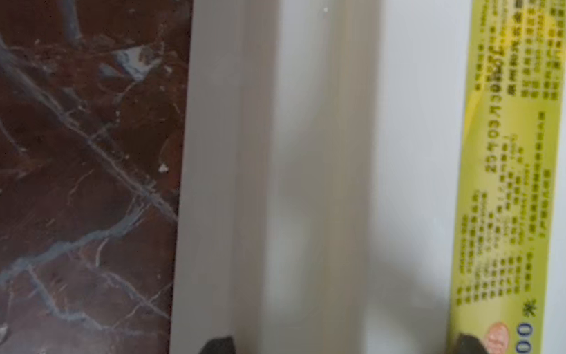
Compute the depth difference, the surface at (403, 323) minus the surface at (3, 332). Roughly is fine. Roughly -6 centimetres
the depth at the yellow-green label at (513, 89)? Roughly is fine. Roughly 9 centimetres
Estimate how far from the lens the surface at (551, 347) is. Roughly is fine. Roughly 11 centimetres
